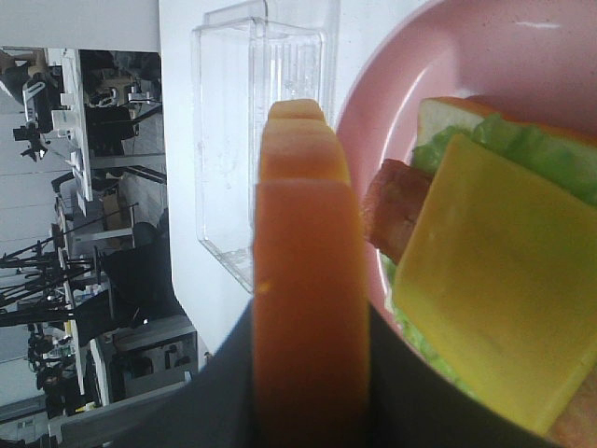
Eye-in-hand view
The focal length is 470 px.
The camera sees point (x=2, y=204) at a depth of 420.6 centimeters.
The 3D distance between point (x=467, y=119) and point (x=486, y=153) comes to 2.0 centimeters.
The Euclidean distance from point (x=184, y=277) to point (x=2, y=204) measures 429.4 centimeters.
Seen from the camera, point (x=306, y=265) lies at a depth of 7.7 centimeters.
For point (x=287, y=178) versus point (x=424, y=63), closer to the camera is point (x=287, y=178).
